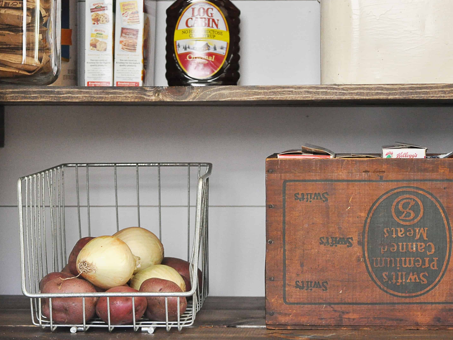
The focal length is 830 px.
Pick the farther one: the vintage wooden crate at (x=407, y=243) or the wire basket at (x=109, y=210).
wire basket
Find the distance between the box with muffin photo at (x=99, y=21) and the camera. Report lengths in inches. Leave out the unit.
43.2
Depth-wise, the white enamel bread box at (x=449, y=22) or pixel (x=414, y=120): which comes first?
white enamel bread box at (x=449, y=22)
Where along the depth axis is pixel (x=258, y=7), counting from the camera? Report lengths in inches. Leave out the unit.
47.1
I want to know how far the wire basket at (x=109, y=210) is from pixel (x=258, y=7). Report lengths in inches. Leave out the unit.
14.5
